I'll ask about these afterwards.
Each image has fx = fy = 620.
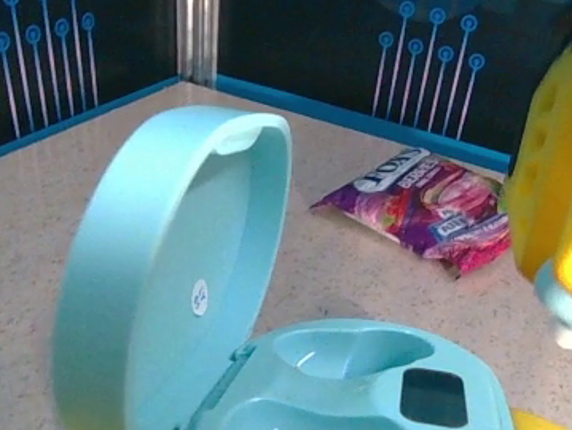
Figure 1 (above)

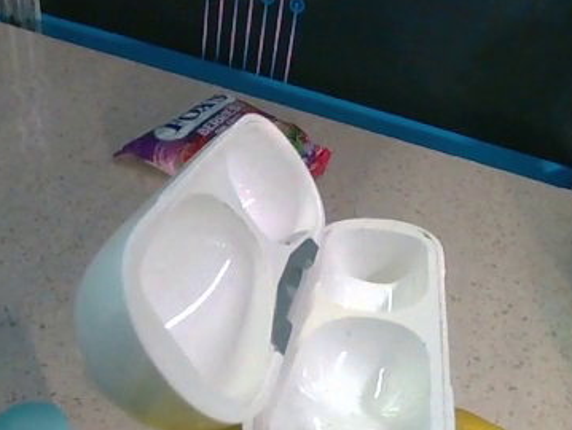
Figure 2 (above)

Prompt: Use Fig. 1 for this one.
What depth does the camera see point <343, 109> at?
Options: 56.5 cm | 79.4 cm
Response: 79.4 cm

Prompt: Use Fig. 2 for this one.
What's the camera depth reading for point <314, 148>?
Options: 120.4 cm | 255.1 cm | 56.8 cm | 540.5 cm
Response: 56.8 cm

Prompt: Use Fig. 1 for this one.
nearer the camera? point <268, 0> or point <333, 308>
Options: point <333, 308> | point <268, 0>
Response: point <333, 308>

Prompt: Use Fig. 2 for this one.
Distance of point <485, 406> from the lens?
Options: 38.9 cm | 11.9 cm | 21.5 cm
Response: 38.9 cm

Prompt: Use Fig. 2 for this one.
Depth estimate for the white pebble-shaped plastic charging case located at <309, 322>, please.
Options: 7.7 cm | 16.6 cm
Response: 7.7 cm

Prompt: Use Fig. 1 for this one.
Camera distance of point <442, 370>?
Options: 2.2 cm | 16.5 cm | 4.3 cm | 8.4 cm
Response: 8.4 cm

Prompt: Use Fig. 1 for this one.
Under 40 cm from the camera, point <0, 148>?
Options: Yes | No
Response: No

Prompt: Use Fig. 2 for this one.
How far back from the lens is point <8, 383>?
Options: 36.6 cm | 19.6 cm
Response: 36.6 cm

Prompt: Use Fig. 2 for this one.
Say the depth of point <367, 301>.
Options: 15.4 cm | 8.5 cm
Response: 8.5 cm

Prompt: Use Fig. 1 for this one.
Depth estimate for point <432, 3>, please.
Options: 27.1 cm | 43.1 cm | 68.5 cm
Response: 68.5 cm

